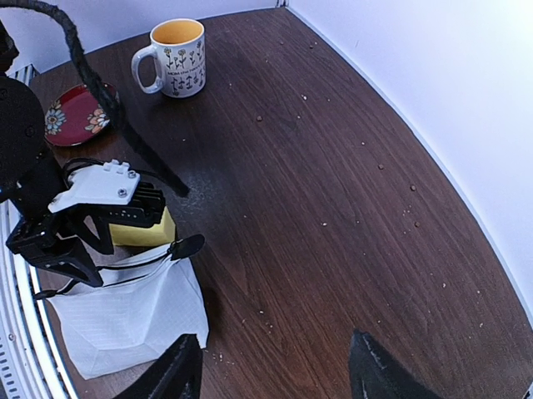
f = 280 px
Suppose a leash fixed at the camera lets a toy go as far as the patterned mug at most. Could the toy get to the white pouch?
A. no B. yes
B. yes
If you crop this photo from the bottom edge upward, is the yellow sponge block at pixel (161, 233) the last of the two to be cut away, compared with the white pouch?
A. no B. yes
B. yes
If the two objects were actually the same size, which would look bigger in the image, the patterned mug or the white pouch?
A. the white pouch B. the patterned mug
A. the white pouch
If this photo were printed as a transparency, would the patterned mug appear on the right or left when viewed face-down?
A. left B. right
B. right
